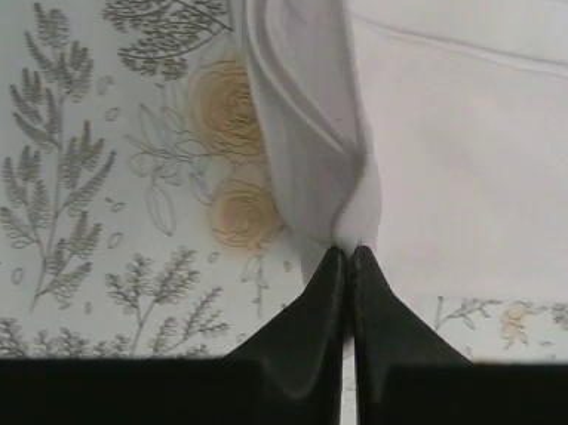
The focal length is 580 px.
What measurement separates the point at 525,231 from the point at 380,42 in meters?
0.11

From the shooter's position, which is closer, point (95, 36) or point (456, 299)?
point (95, 36)

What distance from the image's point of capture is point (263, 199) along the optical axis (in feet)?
0.76

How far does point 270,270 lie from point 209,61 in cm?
8.5

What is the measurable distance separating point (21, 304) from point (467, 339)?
0.607ft

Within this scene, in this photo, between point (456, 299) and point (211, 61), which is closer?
point (211, 61)

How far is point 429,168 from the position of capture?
233mm

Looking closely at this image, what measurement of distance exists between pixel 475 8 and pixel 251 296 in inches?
5.72

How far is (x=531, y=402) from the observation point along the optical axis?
0.103 ft

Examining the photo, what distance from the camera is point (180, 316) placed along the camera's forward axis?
24.1cm

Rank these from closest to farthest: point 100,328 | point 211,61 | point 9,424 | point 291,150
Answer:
point 9,424, point 291,150, point 211,61, point 100,328

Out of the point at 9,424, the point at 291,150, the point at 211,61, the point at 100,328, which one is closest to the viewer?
the point at 9,424

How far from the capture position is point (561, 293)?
25.9cm

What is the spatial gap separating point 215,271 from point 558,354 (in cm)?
16.8

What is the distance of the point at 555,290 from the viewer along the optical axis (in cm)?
25.8

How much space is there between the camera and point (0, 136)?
21.3 cm

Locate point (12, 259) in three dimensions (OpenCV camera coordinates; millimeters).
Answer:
(-98, 17, 226)

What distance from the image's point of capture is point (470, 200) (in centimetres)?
23.9

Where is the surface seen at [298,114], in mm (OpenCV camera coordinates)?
(5, -31, 184)

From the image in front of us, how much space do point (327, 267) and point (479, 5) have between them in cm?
14.4

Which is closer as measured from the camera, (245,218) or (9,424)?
(9,424)

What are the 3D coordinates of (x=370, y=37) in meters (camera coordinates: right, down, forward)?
(0.032, -0.066, 0.214)

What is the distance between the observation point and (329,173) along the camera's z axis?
18.4cm
